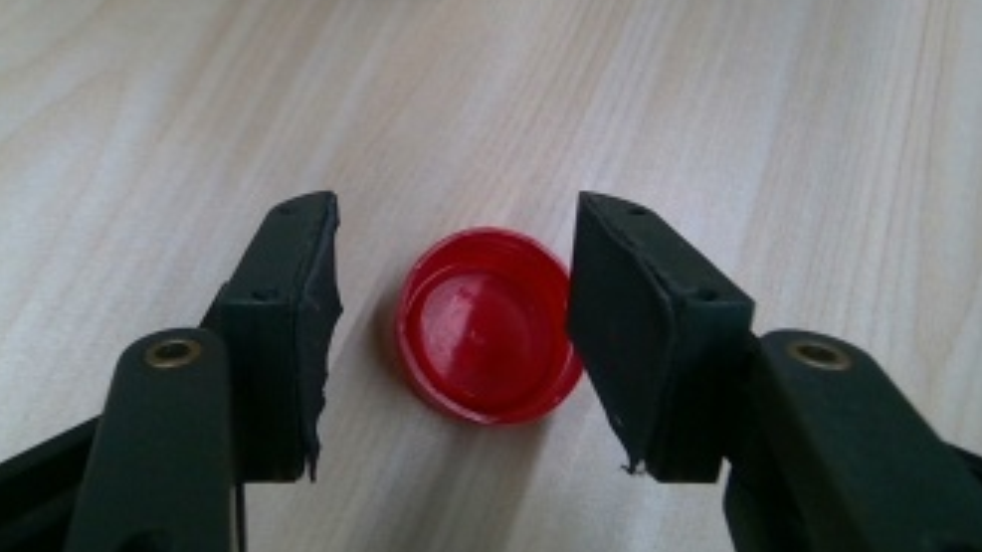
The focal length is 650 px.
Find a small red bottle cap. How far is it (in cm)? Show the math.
Location: (488, 323)
Edge pixels: (488, 228), (488, 422)
Apparent span = 422 - 228 = 194 px
Physical span ≈ 3.4 cm
Distance = focal length · physical span / apparent span = 650 · 3.4 / 194 = 11.4 cm
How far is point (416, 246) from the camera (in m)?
0.127
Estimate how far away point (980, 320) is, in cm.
12.7
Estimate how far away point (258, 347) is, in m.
0.075
